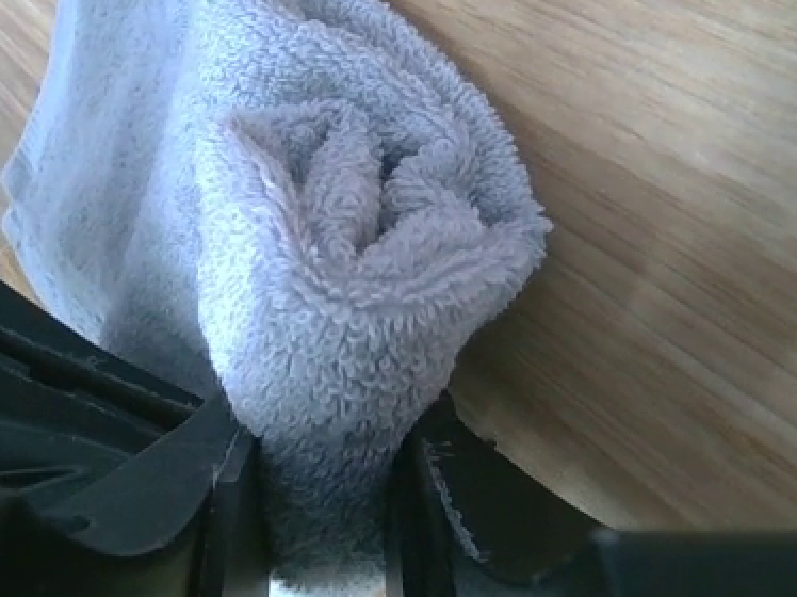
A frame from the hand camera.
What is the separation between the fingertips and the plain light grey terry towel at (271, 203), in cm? 4.3 centimetres
